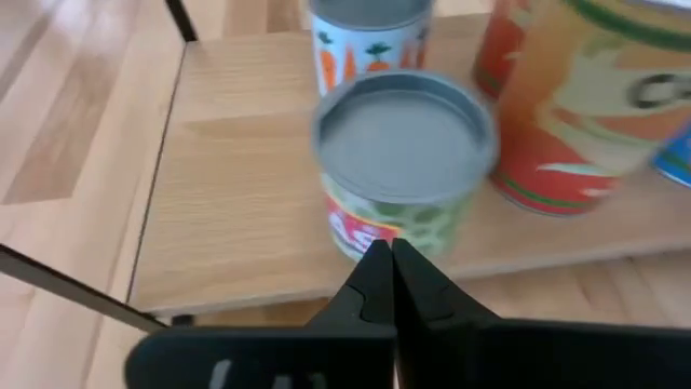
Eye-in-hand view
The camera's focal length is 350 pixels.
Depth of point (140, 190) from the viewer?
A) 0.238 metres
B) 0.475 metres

A)

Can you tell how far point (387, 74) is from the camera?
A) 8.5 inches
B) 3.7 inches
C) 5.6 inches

C)

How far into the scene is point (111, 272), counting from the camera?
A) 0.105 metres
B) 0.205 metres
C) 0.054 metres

B)

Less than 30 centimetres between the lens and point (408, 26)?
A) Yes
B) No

A)

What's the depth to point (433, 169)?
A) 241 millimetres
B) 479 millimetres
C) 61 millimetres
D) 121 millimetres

D)

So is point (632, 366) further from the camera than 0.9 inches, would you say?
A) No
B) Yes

B)

